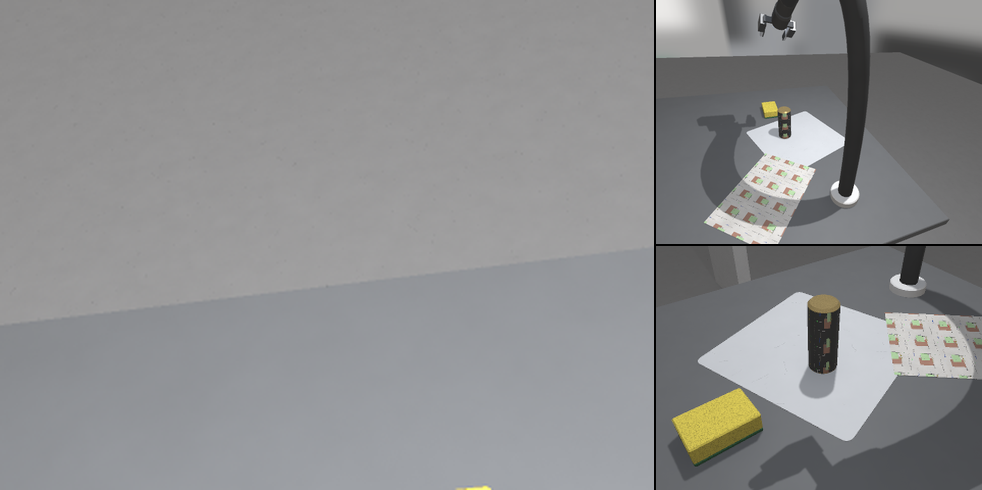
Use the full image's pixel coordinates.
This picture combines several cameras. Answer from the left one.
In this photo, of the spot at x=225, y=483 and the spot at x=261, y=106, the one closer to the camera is the spot at x=225, y=483.
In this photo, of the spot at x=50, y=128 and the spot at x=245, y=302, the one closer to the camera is the spot at x=245, y=302.
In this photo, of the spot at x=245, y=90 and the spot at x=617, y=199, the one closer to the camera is the spot at x=617, y=199.
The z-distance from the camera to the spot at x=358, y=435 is 0.66m.
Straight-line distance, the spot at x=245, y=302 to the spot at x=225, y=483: 0.18m.
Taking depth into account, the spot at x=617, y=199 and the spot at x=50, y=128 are 1.64m apart.
